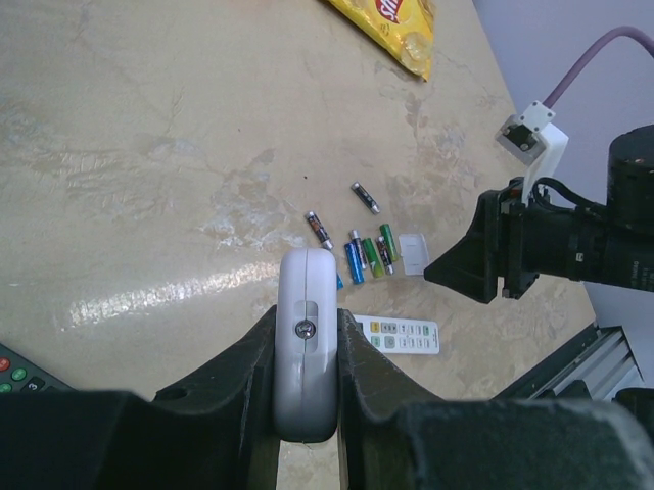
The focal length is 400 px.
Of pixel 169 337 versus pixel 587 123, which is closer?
pixel 169 337

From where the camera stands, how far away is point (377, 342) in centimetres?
38.4

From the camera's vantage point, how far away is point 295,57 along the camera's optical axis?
45.4cm

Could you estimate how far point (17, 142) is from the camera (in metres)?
0.282

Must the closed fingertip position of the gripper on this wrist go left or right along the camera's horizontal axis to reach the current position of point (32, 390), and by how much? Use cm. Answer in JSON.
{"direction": "left", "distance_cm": 17.3}

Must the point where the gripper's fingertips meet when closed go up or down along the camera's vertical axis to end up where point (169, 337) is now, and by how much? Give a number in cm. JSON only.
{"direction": "down", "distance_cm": 4.4}

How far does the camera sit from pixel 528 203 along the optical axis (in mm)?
332

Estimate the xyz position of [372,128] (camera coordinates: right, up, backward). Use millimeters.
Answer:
(48, 149, -493)

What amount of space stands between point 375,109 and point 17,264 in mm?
404

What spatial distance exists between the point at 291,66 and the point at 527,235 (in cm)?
30.8

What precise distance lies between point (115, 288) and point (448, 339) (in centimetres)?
35.1

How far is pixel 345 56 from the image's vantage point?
503 mm

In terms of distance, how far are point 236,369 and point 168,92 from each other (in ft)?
1.120

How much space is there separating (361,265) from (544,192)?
0.183m

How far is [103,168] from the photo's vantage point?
0.309 metres

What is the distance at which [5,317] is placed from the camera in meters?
0.252

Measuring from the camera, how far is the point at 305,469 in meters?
0.332

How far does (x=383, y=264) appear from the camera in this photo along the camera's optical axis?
0.440 meters

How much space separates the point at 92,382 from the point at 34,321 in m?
0.055

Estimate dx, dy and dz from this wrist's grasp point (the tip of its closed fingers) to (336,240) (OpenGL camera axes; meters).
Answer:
(0.011, 0.032, -0.267)

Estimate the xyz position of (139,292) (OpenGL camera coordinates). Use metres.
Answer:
(-0.147, -0.033, -0.299)

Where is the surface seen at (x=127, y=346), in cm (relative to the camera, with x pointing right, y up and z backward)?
(-14.9, -7.1, -28.5)

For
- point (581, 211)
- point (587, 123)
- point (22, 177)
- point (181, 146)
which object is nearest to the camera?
point (22, 177)

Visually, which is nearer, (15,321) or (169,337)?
(15,321)

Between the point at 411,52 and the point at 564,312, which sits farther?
the point at 564,312

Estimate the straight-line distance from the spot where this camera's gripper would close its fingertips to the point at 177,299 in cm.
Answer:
20.2

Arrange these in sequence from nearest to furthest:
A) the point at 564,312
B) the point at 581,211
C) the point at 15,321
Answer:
the point at 15,321
the point at 581,211
the point at 564,312
